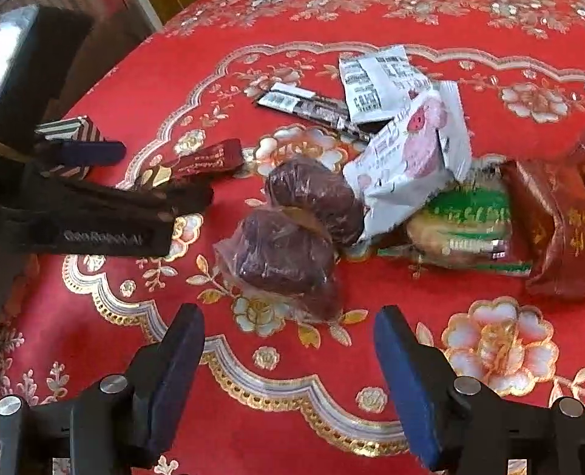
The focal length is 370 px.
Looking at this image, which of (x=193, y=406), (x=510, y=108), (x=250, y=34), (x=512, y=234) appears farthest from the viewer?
(x=250, y=34)

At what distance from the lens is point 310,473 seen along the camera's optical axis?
0.130m

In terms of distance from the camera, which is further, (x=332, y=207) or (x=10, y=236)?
(x=332, y=207)

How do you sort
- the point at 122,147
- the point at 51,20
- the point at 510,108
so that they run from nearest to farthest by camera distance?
the point at 51,20, the point at 510,108, the point at 122,147

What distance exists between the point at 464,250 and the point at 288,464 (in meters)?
0.114

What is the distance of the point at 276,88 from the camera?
265mm

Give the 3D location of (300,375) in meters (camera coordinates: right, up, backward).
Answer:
(0.004, -0.060, -0.155)

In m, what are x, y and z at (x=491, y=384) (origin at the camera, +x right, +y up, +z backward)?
(0.080, -0.060, -0.128)

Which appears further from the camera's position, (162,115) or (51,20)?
(162,115)

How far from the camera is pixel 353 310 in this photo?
0.542 ft

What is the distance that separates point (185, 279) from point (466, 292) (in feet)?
0.477

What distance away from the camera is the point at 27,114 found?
0.102 m

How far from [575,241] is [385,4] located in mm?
314

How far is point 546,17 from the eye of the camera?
246 mm

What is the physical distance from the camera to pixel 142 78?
15.05 inches

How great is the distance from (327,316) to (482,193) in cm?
8.8

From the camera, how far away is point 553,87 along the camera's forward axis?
0.658 feet

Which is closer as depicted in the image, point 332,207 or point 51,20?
point 51,20

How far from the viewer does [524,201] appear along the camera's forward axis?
140mm

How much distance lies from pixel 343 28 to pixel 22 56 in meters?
0.294

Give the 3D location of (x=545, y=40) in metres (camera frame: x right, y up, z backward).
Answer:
(0.215, 0.163, -0.229)

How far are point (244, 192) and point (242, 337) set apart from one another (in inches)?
3.61

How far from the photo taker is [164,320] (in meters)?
0.191
